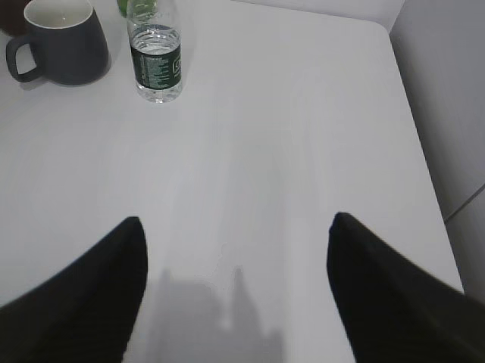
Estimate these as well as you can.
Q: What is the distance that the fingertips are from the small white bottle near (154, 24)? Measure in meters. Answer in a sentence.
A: The straight-line distance between the gripper tips and the small white bottle near (154, 24) is 0.343 meters.
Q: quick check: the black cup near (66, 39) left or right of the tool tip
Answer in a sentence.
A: To center on the black cup near (66, 39), the arm must translate left.
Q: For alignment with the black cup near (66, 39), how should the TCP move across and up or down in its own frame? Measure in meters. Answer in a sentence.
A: To line the gripper up with the black cup near (66, 39) in its own frame, it should move 0.187 meters to the left and 0.031 meters up.
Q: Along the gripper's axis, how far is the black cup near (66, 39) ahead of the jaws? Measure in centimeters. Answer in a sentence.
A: Depth-wise, along the approach, the black cup near (66, 39) lies in front of the fingers by 34.4 centimeters.
